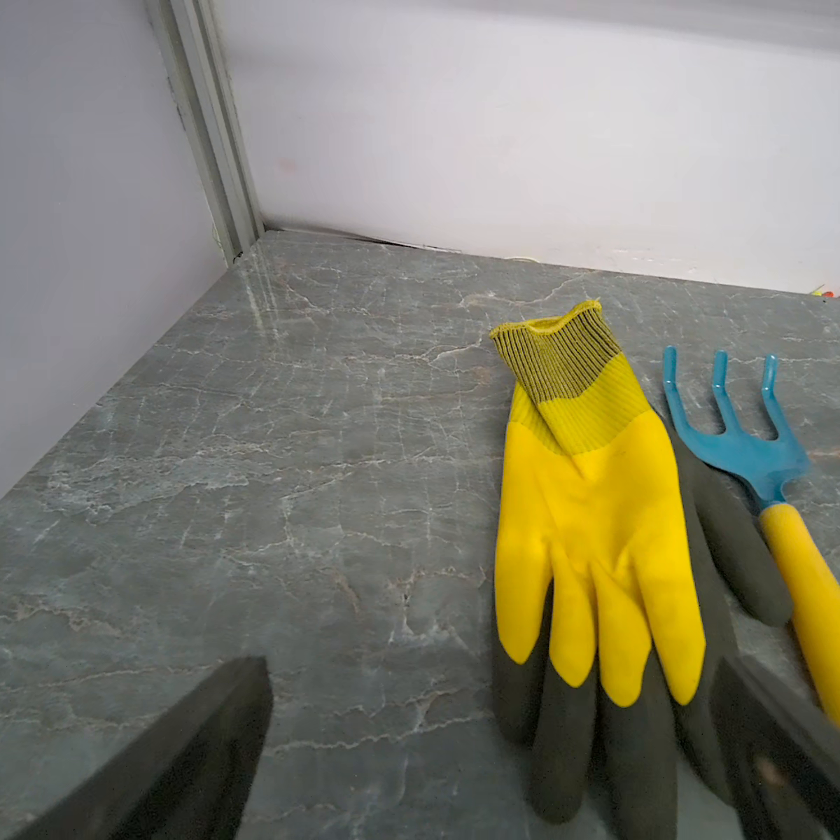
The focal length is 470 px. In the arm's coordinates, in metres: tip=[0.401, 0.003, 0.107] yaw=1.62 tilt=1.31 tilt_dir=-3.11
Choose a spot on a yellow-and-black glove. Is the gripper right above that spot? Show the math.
Yellow-and-black glove: at (599, 567)
Spot straight below the gripper: (465, 801)
Error right in the picture ≈ 0.053 m
Error up in the picture ≈ 0.067 m
Picture right, in the arm's axes = (cos(yaw), sin(yaw)) = (cos(1.62), sin(1.62)) = (-0.049, 0.999)
Picture up, in the arm's axes = (-sin(yaw), cos(yaw)) = (-0.999, -0.049)
Move = error right × picture right + error up × picture up = 0.053 × (-0.049, 0.999) + 0.067 × (-0.999, -0.049) = (-0.070, 0.050) m
Target = tip + move = (0.401, 0.003) + (-0.070, 0.050) = (0.331, 0.053) m
Distance to move = √((-0.070)² + 0.050²) = 0.086 m
Lined up (within 0.02 m)? 0.086 ≥ 0.02, so no
